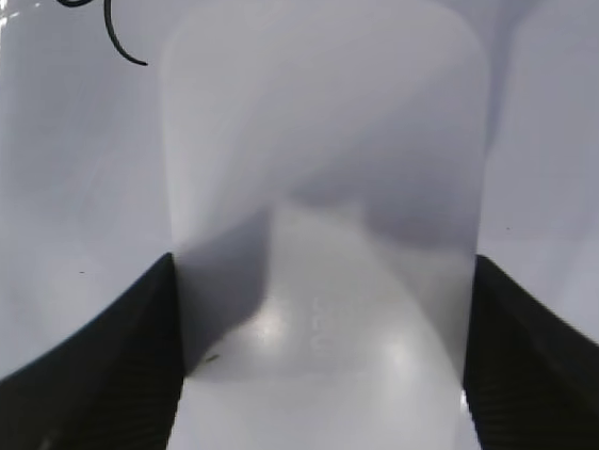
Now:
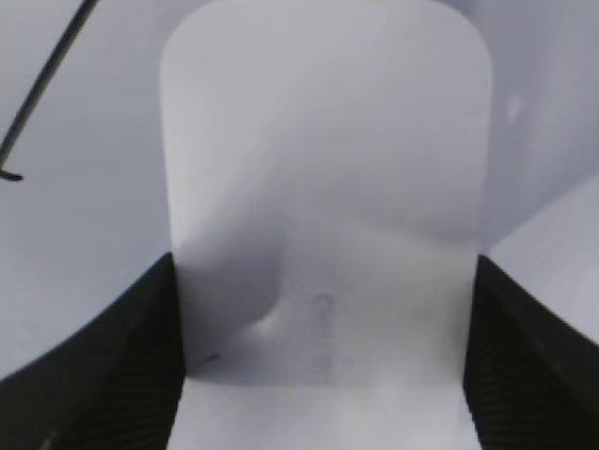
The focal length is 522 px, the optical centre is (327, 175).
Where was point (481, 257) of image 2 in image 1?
on the gripper
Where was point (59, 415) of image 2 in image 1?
on the gripper
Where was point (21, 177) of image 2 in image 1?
out of view
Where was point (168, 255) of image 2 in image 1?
on the gripper
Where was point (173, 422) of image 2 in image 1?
on the gripper
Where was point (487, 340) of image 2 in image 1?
on the gripper
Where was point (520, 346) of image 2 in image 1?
on the gripper
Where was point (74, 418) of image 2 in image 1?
on the gripper
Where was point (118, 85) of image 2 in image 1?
out of view
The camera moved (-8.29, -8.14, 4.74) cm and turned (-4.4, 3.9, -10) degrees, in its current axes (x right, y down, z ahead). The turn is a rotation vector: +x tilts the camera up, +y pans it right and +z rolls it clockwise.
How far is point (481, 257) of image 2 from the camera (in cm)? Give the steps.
In image 1: it moves with the camera, so can't triangulate
Depth by eye ≈ 11.2 cm
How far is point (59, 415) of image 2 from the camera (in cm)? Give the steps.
In image 1: it moves with the camera, so can't triangulate
Depth by eye ≈ 6.3 cm
